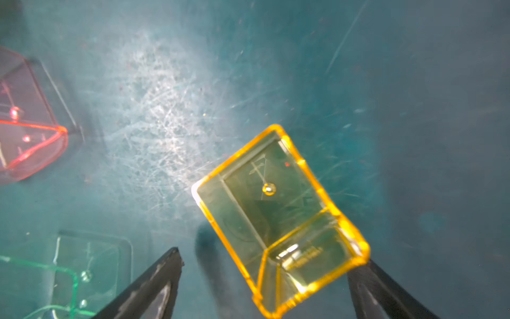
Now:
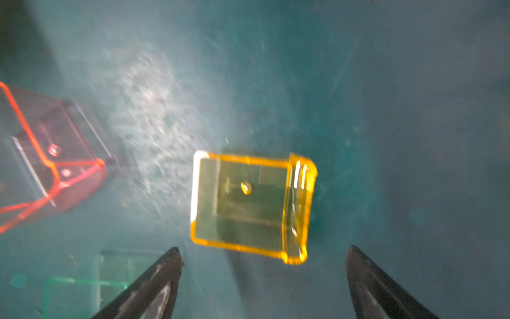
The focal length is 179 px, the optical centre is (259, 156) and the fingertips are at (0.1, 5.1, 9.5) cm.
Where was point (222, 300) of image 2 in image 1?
[189, 302]
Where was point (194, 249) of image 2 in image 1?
[160, 238]
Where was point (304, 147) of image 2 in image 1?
[294, 127]
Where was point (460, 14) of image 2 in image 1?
out of view
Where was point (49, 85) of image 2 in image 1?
[14, 40]
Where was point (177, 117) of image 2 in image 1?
[150, 83]
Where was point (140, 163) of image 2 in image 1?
[106, 134]
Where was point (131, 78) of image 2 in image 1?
[103, 38]
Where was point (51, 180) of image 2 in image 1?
[11, 147]
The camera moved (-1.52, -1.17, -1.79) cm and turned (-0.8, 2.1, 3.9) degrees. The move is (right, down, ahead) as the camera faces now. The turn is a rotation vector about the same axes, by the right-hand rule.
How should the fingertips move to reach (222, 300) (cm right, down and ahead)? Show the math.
Match in image 1: (189, 302)
Lens distortion: small
Without the rotation = (189, 302) rotated by (0.8, -2.1, -3.9) degrees = (192, 305)
Parallax in x = 192 - 222 = -30 px
Pixels from centre = 192 - 259 = -67 px
Depth = (focal length * move right - pixels from centre * move ahead) / parallax = (179 * (-1.52) - (-67) * (-1.79)) / (-30) = (-272.08 - 119.93) / (-30) = -392.01 / (-30) = 13.1 cm
Right of the camera ≈ -2.7 cm
Down from the camera ≈ 9.9 cm
From the fingertips = (right, down, depth) - fingertips = (-2.7, 9.9, 13.1) - (0.1, 5.1, 9.5) = (-2.8, 4.8, 3.6) cm
Would the fingertips close on that exact spot? no
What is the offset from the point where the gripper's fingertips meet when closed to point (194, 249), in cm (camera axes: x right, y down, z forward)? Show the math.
Match in image 1: (160, 238)
Lens distortion: small
Without the rotation = (160, 238) rotated by (0.8, -2.1, -3.9) degrees = (158, 243)
Parallax in x = 158 - 194 = -36 px
Pixels from centre = 158 - 259 = -101 px
Depth = (focal length * move right - pixels from centre * move ahead) / parallax = (179 * (-1.52) - (-101) * (-1.79)) / (-36) = (-272.08 - 180.79) / (-36) = -452.87 / (-36) = 12.6 cm
Right of the camera ≈ -4.6 cm
Down from the camera ≈ 6.2 cm
From the fingertips = (right, down, depth) - fingertips = (-4.6, 6.2, 12.6) - (0.1, 5.1, 9.5) = (-4.7, 1.1, 3.1) cm
Would the fingertips close on that exact spot? no
